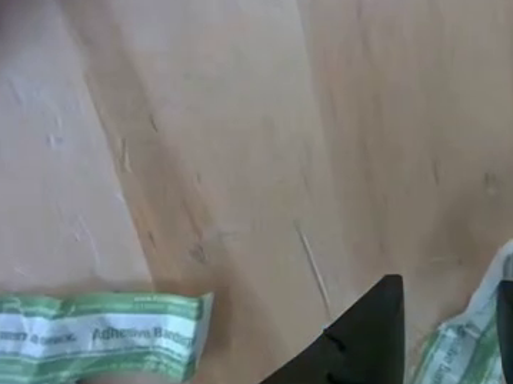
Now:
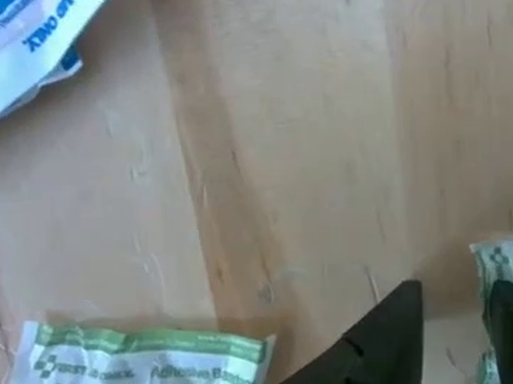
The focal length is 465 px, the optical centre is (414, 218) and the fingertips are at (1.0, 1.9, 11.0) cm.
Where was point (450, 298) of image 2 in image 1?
[380, 250]
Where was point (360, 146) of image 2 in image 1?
[279, 102]
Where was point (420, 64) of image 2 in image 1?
[332, 17]
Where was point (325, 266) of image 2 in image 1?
[254, 223]
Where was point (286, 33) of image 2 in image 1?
out of view
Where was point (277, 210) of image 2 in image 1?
[201, 170]
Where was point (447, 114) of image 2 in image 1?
[364, 65]
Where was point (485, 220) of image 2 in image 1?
[410, 170]
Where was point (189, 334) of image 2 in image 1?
[126, 297]
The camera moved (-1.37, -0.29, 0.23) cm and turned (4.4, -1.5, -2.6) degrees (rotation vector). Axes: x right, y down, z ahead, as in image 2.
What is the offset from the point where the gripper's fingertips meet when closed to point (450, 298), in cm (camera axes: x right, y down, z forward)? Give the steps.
Same point in image 1: (380, 250)
Lens distortion: small
Without the rotation = (380, 250) rotated by (-4.4, 1.5, 2.6) degrees = (390, 285)
Shift in x = 390 - 450 = -60 px
Pixels from centre = 390 - 414 = -24 px
Depth = (focal length · move right - pixels from centre · move ahead) / shift = (465 · (-1.37) - (-24) · 0.23) / (-60) = (-637.05 - (-5.52)) / (-60) = -631.53 / (-60) = 10.5 cm
Right of the camera = (x - centre x) · depth / focal length = (450 - 414) · 10.5 / 465 = 0.8 cm
Down from the camera = (y - centre y) · depth / focal length = (298 - 218) · 10.5 / 465 = 1.8 cm
From the fingertips = (right, down, depth) - fingertips = (0.8, 1.8, 10.5) - (1.0, 1.9, 11.0) = (-0.2, -0.1, -0.5) cm
Between the fingers? yes
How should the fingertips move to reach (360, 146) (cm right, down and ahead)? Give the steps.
Same point in image 1: (279, 102)
Lens distortion: small
Without the rotation = (279, 102) rotated by (-4.4, 1.5, 2.6) degrees = (299, 134)
Shift in x = 299 - 360 = -61 px
Pixels from centre = 299 - 414 = -115 px
Depth = (focal length · move right - pixels from centre · move ahead) / shift = (465 · (-1.37) - (-115) · 0.23) / (-61) = (-637.05 - (-26.45)) / (-61) = -610.6 / (-61) = 10.0 cm
Right of the camera = (x - centre x) · depth / focal length = (360 - 414) · 10.0 / 465 = -1.2 cm
Down from the camera = (y - centre y) · depth / focal length = (146 - 218) · 10.0 / 465 = -1.5 cm
From the fingertips = (right, down, depth) - fingertips = (-1.2, -1.5, 10.0) - (1.0, 1.9, 11.0) = (-2.2, -3.4, -1.0) cm
Between the fingers? no
